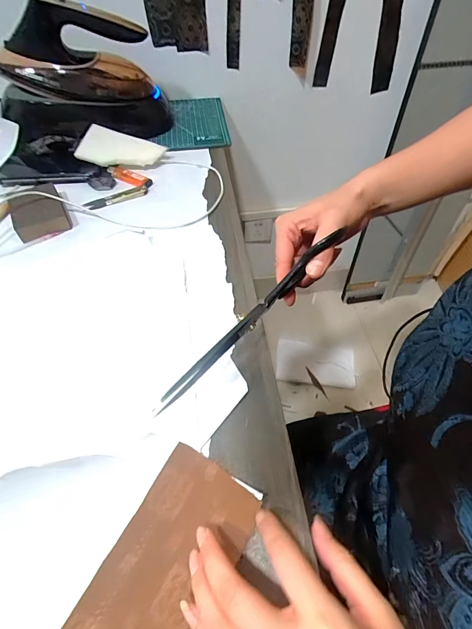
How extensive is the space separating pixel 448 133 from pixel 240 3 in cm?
54.3

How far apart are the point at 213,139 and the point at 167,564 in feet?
2.148

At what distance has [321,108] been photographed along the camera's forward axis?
83.0 centimetres

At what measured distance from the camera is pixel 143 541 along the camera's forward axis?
262 mm

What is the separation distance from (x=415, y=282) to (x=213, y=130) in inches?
40.60

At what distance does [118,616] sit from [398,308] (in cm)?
128.2

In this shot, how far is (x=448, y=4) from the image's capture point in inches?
26.52

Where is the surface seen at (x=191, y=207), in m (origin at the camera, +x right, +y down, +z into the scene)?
(-0.070, -0.167, 0.525)

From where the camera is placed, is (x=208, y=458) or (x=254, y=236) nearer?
(x=208, y=458)

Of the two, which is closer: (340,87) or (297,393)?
(340,87)

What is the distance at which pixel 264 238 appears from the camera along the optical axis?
1107 millimetres

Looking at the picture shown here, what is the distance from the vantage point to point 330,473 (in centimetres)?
41.6

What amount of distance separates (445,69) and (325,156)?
12.10 inches

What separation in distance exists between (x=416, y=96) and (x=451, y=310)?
810 millimetres

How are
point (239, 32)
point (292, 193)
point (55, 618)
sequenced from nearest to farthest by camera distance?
point (55, 618)
point (239, 32)
point (292, 193)

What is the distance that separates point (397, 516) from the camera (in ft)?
0.691

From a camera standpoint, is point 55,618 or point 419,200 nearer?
point 55,618

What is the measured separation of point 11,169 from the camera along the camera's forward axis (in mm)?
559

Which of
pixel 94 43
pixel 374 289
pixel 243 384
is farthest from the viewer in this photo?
pixel 374 289

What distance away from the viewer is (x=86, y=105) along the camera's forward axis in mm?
585

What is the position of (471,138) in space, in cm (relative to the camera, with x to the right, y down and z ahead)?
(23.6, -17.7, 33.6)

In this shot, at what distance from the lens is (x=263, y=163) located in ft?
2.956

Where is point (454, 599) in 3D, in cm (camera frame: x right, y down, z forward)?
(9.9, 12.9, 15.2)
